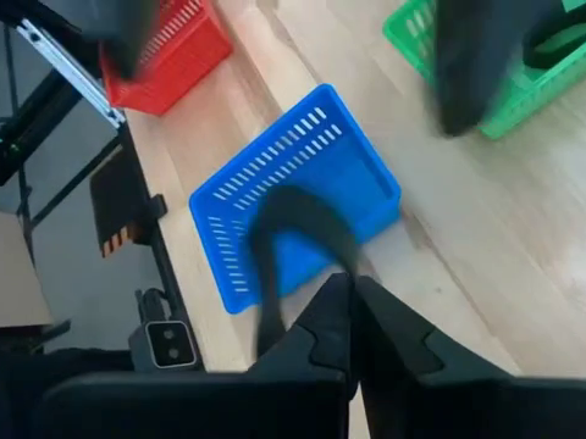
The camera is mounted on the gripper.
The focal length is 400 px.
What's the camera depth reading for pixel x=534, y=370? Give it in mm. ~229 millimetres.
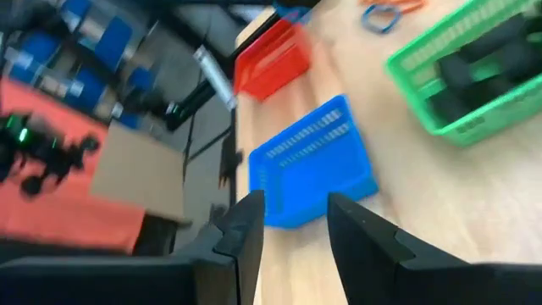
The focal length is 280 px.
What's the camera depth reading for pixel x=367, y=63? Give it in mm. ~383 millimetres.
